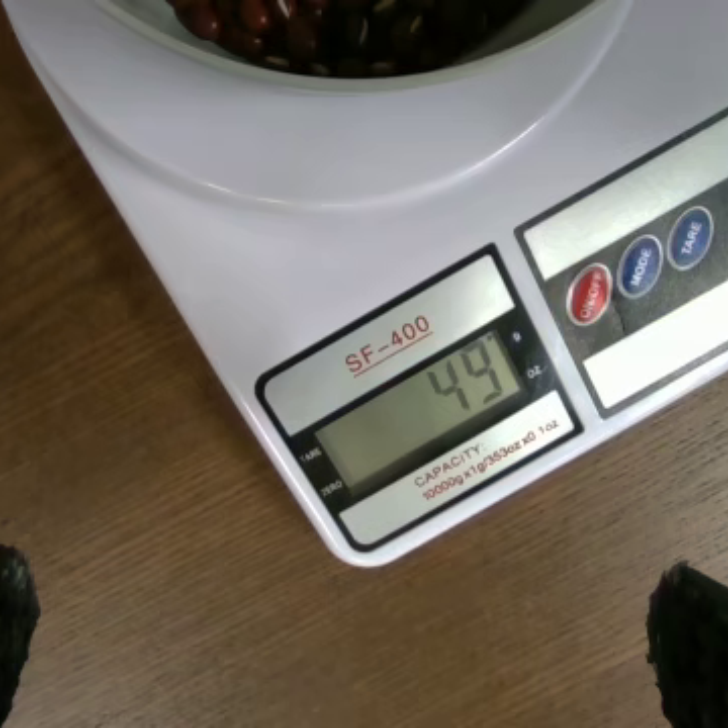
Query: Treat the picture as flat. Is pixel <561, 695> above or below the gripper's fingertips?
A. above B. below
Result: B. below
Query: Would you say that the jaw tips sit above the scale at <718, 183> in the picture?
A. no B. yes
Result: A. no
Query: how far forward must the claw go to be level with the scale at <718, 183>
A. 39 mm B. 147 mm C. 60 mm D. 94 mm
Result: D. 94 mm
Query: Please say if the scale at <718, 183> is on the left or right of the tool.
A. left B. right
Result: B. right
